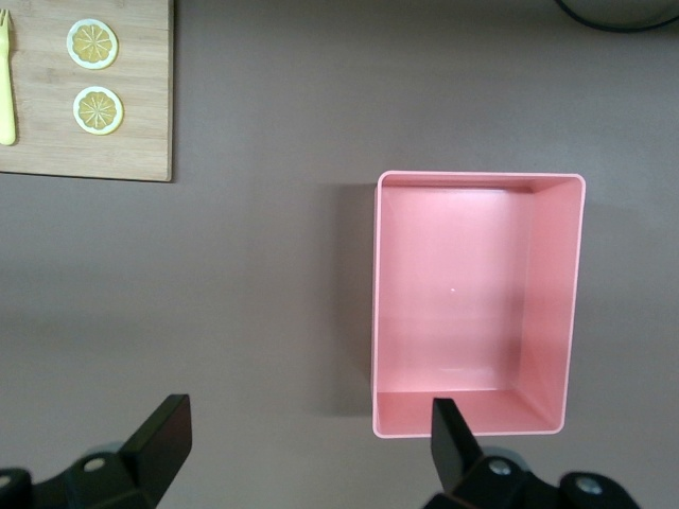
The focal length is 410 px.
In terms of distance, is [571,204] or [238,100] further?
[238,100]

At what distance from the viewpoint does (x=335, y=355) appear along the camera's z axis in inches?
23.05

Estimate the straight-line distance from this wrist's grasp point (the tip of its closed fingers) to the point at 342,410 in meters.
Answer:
0.464

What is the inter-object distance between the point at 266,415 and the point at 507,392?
353mm

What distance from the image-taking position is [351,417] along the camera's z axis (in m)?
0.599

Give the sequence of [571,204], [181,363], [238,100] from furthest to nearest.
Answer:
[181,363]
[238,100]
[571,204]

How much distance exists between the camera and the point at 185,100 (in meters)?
0.530

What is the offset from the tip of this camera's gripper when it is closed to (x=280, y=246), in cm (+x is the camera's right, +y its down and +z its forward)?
(-7.3, -7.3, 39.8)

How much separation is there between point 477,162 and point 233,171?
0.330 metres

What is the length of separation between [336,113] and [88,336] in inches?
17.98

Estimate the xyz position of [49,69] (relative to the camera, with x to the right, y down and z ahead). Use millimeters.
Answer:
(-361, -231, 502)

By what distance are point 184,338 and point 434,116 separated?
45.9 centimetres

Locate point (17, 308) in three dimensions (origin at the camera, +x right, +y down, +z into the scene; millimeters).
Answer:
(-442, 71, 553)

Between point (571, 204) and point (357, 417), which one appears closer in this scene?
point (571, 204)

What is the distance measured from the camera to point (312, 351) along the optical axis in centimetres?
58.3

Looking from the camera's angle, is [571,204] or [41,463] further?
[41,463]

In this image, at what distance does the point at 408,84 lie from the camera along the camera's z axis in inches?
21.30

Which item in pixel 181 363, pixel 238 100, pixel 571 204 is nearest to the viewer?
pixel 571 204

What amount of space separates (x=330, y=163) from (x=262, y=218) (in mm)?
118

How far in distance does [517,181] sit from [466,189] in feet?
0.214

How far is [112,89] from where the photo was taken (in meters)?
0.510

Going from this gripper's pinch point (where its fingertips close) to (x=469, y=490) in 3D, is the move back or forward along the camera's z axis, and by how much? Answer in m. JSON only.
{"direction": "back", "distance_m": 0.069}

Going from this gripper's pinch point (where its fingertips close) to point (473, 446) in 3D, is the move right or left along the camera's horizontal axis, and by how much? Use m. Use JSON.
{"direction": "right", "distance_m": 0.048}

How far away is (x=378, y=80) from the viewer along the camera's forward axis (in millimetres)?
539

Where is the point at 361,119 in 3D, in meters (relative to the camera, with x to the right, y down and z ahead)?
(0.026, -0.182, 0.544)

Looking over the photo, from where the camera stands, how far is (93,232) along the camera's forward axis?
546 millimetres

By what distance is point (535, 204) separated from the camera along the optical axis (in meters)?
0.568
